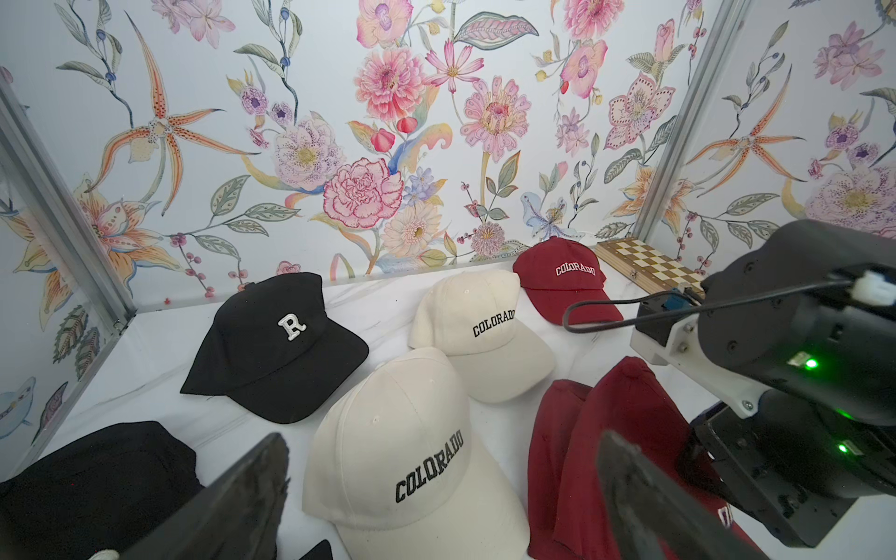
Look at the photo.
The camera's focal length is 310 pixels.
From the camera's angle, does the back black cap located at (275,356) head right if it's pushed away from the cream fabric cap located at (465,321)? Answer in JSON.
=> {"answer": "no"}
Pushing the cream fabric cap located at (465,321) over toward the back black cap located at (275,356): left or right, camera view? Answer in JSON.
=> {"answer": "left"}
